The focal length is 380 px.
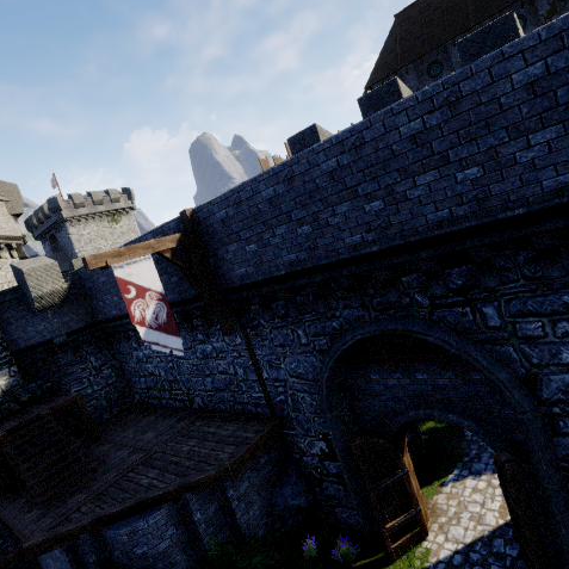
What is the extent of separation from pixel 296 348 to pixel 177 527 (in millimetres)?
5571

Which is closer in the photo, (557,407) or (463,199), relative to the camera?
(463,199)

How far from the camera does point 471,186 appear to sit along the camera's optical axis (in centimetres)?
658

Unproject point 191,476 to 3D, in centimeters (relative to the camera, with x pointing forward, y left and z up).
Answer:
(1061, 250, -514)

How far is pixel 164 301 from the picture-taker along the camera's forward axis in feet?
32.9

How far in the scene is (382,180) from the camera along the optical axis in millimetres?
7514

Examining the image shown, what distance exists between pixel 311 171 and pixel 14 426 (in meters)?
13.8

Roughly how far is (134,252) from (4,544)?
1293cm

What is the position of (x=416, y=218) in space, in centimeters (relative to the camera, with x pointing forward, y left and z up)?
(733, -257, 129)

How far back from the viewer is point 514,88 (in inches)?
227

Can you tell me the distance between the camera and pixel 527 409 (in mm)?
7466

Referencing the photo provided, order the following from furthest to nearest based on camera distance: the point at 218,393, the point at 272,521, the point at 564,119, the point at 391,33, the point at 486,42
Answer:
the point at 391,33, the point at 218,393, the point at 272,521, the point at 486,42, the point at 564,119

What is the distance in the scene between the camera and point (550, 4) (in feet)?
82.6

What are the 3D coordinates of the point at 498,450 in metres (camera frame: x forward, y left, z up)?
(9.07, -4.95, -3.80)

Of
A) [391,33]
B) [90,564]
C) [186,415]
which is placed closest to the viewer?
[90,564]

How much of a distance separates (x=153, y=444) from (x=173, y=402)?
10.1 feet

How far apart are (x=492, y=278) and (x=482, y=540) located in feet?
25.7

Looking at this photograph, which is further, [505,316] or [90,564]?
[90,564]

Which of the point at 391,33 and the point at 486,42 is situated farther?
the point at 391,33

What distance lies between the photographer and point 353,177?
25.8 ft

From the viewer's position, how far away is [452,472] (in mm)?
13258

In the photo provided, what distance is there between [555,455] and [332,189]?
6820 mm

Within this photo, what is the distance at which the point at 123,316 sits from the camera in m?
16.0
